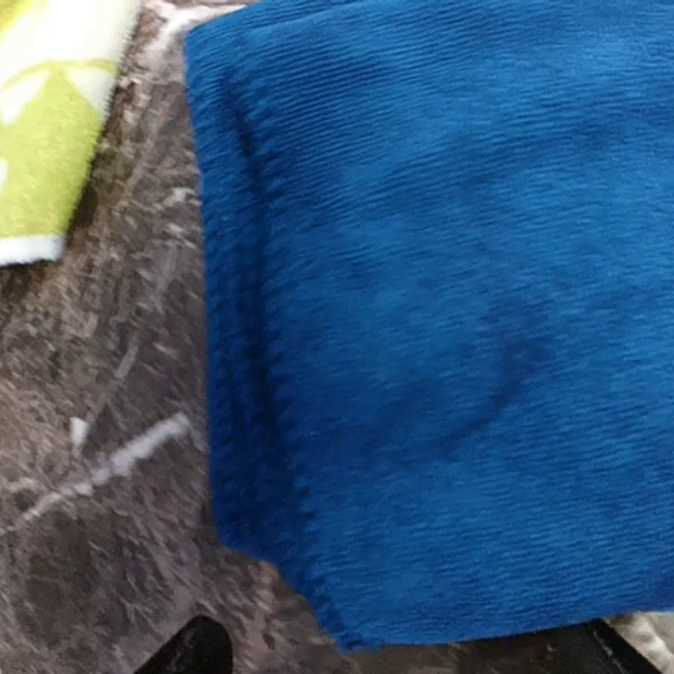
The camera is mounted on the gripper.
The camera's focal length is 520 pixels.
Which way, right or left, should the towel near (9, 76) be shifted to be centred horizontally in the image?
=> right
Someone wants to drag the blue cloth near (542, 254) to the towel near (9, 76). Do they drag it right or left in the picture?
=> left
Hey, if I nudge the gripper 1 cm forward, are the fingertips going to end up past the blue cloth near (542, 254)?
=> No
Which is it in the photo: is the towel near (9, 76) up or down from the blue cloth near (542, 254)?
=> up
